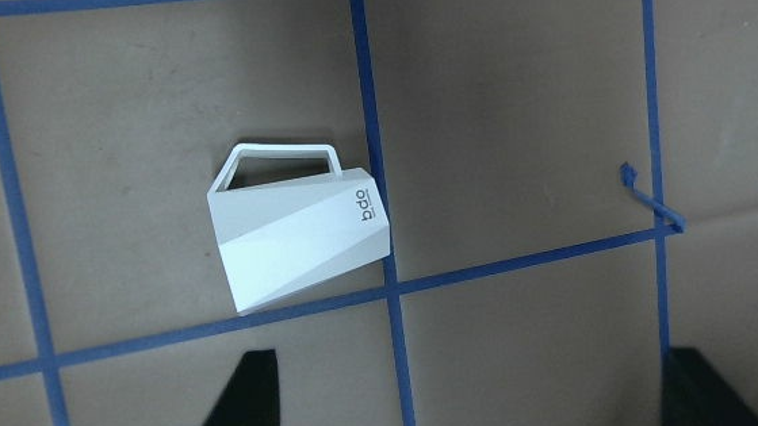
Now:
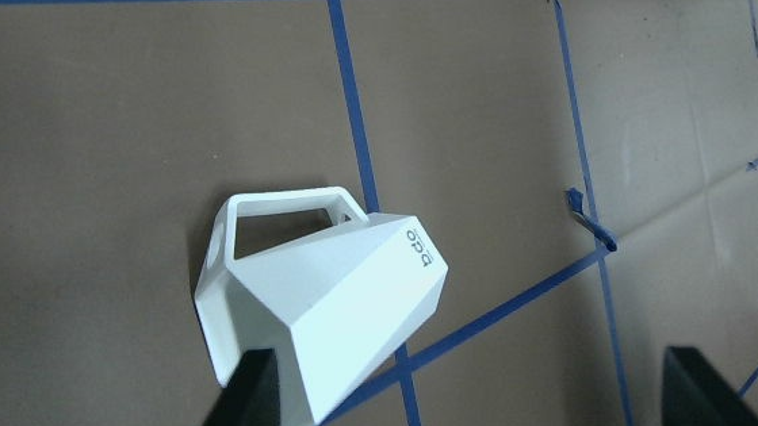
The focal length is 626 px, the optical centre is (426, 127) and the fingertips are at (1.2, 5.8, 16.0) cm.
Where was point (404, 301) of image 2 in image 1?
[332, 243]
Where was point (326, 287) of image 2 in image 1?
[261, 223]
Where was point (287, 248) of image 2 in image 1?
[259, 188]
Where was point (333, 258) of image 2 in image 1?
[281, 203]
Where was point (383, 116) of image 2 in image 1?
[396, 87]
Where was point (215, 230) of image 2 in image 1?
[223, 166]
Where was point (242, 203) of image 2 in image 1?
[244, 150]
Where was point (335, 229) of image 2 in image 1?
[311, 178]
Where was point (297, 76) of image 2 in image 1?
[313, 52]
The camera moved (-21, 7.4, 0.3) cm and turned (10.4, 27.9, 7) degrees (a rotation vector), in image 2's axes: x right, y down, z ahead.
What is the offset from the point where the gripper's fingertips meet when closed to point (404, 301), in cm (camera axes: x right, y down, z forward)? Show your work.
In image 1: (332, 243)
Lens distortion: small
Without the rotation = (332, 243) rotated by (-10.4, -27.9, -7) degrees = (-25, 447)
Shift in x = -25 - 404 = -429 px
Pixels from centre = -25 - 426 = -451 px
Depth = (focal length · move right - pixels from centre · move ahead) / shift = (626 · (-21) - (-451) · 0.3) / (-429) = (-13146 - (-135.3)) / (-429) = -13010.7 / (-429) = 30.3 cm
Right of the camera = (x - centre x) · depth / focal length = (404 - 426) · 30.3 / 626 = -1.1 cm
Down from the camera = (y - centre y) · depth / focal length = (301 - 127) · 30.3 / 626 = 8.4 cm
From the fingertips = (right, down, depth) - fingertips = (-1.1, 8.4, 30.3) - (1.2, 5.8, 16.0) = (-2.3, 2.6, 14.3) cm
Between the fingers? no
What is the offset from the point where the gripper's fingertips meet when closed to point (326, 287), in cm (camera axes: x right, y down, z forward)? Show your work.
In image 1: (261, 223)
Lens distortion: small
Without the rotation = (261, 223) rotated by (-10.4, -27.9, -7) degrees = (-147, 449)
Shift in x = -147 - 326 = -473 px
Pixels from centre = -147 - 426 = -573 px
Depth = (focal length · move right - pixels from centre · move ahead) / shift = (626 · (-21) - (-573) · 0.3) / (-473) = (-13146 - (-171.9)) / (-473) = -12974.1 / (-473) = 27.4 cm
Right of the camera = (x - centre x) · depth / focal length = (326 - 426) · 27.4 / 626 = -4.4 cm
Down from the camera = (y - centre y) · depth / focal length = (287 - 127) · 27.4 / 626 = 7.0 cm
From the fingertips = (right, down, depth) - fingertips = (-4.4, 7.0, 27.4) - (1.2, 5.8, 16.0) = (-5.6, 1.2, 11.4) cm
Between the fingers? no
